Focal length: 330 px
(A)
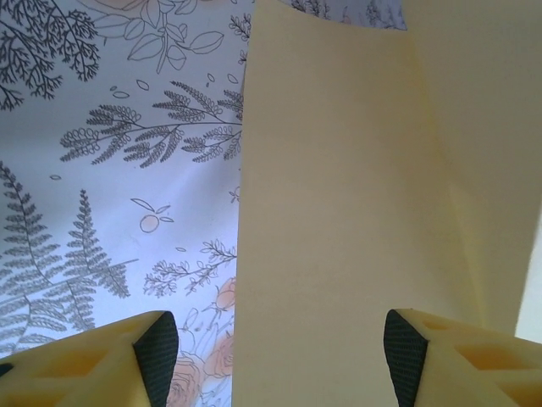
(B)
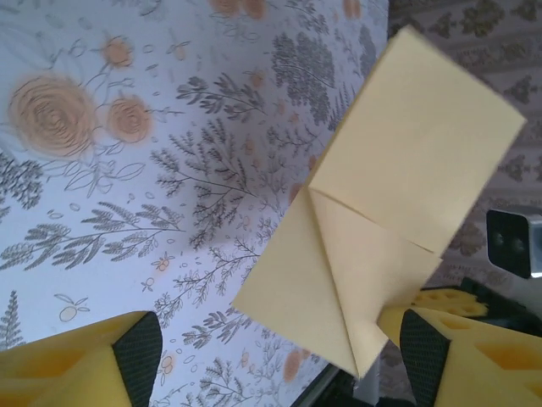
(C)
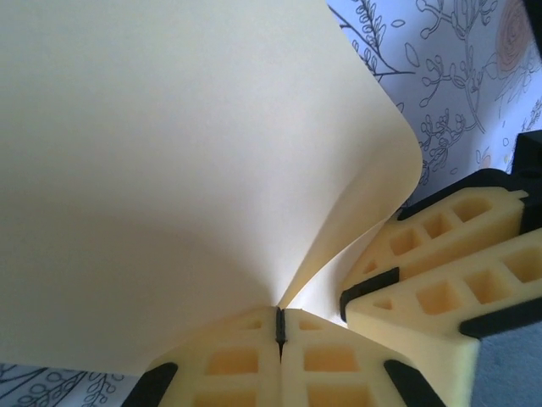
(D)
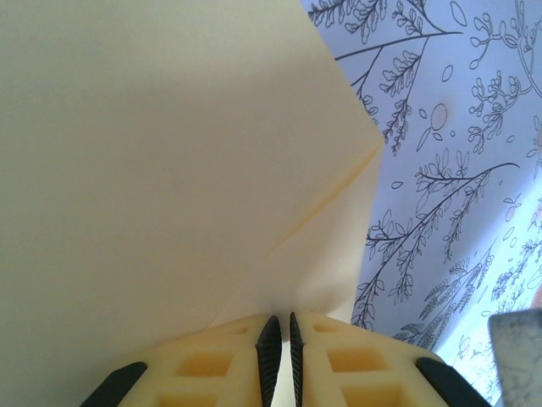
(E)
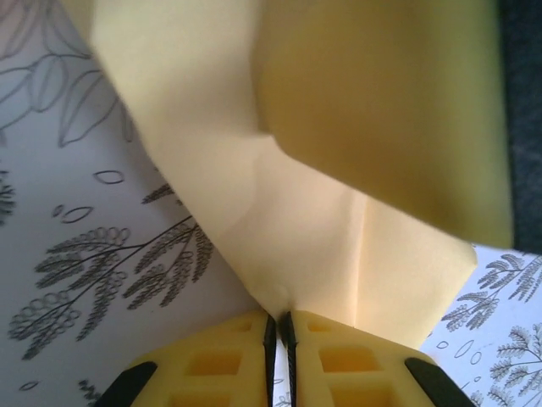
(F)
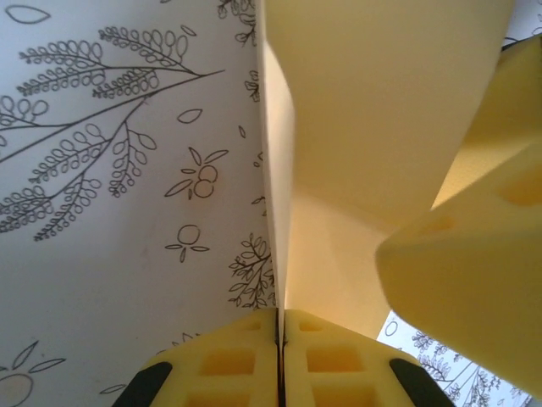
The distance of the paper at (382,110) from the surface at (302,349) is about 0.069m.
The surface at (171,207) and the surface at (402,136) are 0.069m apart.
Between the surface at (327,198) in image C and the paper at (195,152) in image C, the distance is 0.046m.
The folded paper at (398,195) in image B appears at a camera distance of 0.197m.
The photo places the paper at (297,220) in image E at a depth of 0.088m.
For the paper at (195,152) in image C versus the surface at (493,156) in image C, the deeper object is the surface at (493,156) in image C.
